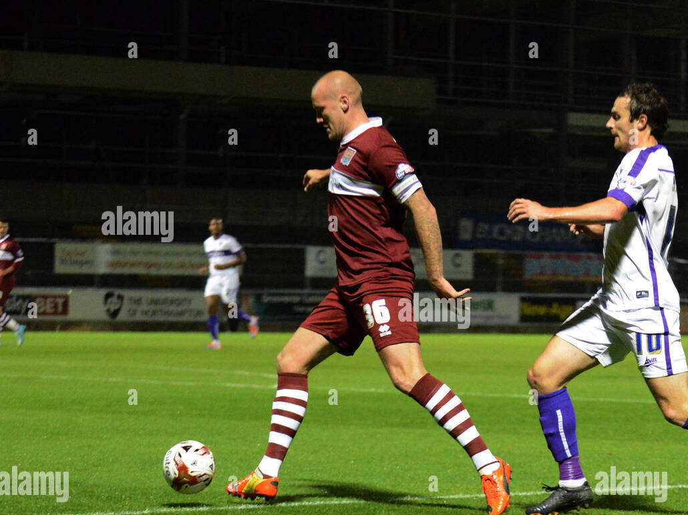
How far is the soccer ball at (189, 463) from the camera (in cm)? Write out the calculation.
Opposite edges: (189, 440), (189, 494)
Real size ≈ 29.2 cm
Size in the image = 494 - 440 = 54 px
Focal length ≈ 1270 px
Depth = focal length × real size / size in the image = 1270 × 29.2 / 54 = 686.7 cm
